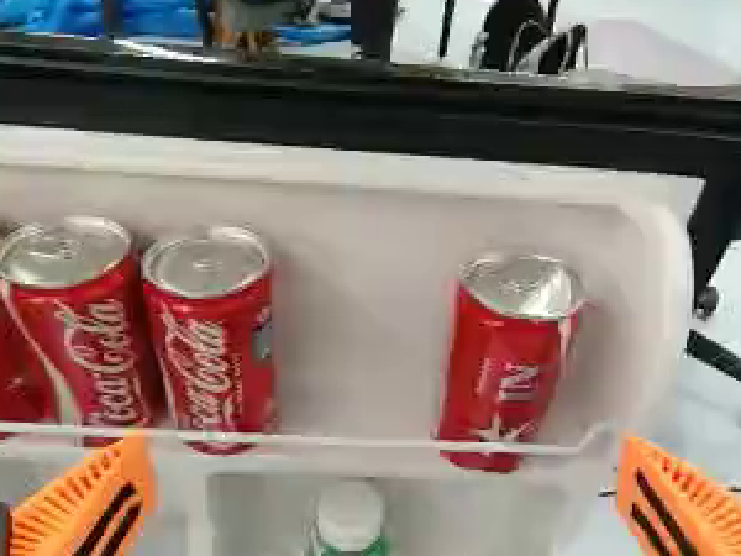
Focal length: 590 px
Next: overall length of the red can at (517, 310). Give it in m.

Approximately 0.088 m

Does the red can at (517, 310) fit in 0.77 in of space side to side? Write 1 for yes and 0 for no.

0

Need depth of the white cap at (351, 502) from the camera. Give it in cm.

Approximately 35.7 cm

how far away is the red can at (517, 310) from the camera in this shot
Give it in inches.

Approximately 9.7 in

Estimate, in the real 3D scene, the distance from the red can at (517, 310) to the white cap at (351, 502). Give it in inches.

Approximately 6.9 in

